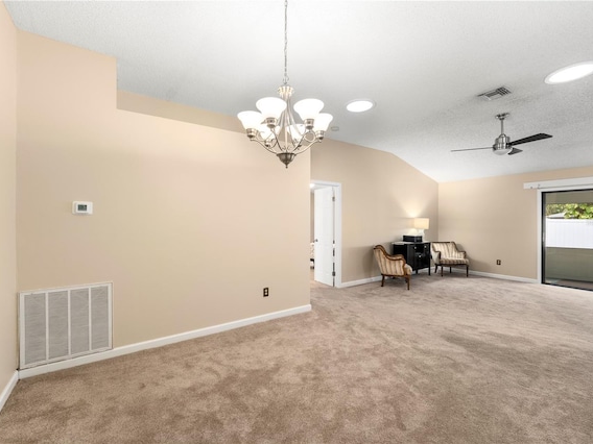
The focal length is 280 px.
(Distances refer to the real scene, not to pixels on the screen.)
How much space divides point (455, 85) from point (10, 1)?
401cm

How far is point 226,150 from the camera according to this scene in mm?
3343

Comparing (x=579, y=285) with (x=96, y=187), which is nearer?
(x=96, y=187)

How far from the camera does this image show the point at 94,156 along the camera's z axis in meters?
2.56

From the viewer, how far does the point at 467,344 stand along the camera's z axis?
3.06m

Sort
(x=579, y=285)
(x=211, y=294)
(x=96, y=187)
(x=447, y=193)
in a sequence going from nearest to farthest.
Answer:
1. (x=96, y=187)
2. (x=211, y=294)
3. (x=579, y=285)
4. (x=447, y=193)

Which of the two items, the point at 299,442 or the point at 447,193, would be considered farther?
the point at 447,193

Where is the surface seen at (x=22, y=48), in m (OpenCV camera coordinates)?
(-2.30, -1.46, 2.29)

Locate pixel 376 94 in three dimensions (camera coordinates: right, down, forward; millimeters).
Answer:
(942, -1518, 3364)

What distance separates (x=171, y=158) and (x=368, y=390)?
285cm

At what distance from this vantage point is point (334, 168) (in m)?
5.35

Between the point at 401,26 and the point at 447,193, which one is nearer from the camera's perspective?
the point at 401,26

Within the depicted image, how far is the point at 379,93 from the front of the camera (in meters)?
3.34

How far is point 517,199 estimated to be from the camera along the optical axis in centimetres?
634

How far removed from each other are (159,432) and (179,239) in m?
1.77

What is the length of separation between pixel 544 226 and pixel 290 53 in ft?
21.5

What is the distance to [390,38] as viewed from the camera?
2.35 meters

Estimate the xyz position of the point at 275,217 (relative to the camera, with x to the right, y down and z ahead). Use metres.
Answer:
(-0.29, -0.06, 3.76)

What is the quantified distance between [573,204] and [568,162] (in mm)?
946

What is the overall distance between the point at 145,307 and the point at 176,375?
830 millimetres

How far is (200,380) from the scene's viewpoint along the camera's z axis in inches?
90.0

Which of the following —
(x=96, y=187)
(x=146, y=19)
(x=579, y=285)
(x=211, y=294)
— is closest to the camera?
(x=146, y=19)

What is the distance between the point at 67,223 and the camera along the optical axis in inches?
96.5
